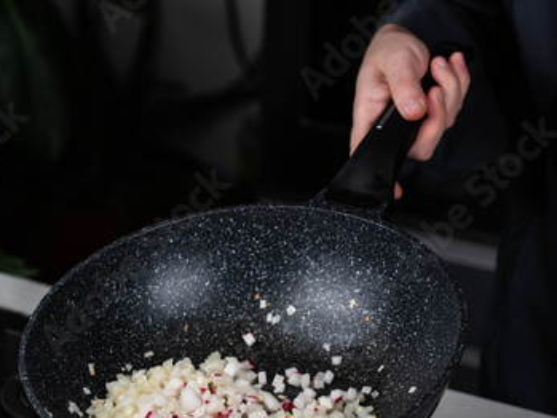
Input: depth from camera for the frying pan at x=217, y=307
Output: 1261 millimetres, roughly.
